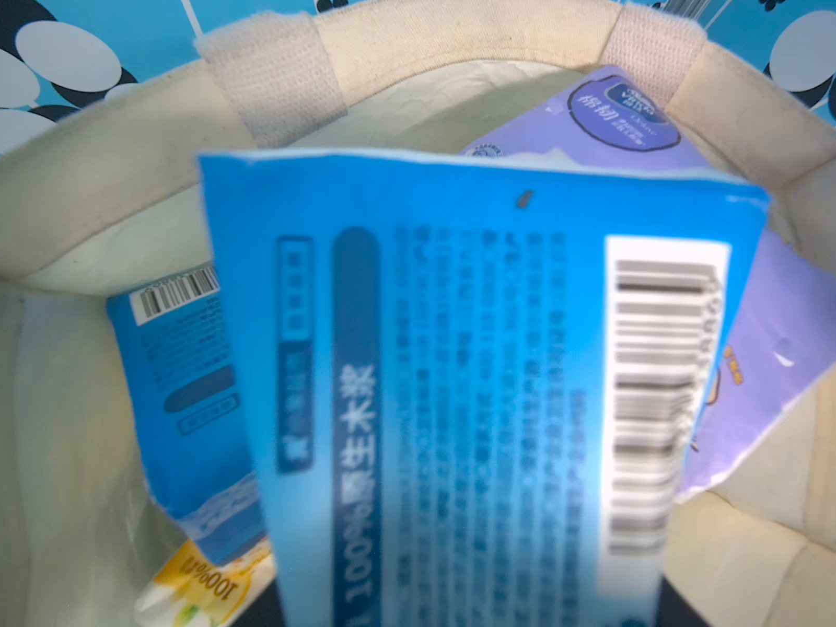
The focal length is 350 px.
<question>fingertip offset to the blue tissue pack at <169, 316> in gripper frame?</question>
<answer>Left by 9.9 centimetres / up by 2.8 centimetres / forward by 4.0 centimetres.</answer>
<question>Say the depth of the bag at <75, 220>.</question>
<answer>10.1 centimetres.</answer>
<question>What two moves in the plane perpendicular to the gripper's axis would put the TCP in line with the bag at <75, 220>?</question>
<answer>Left by 11.2 centimetres / up by 6.0 centimetres.</answer>
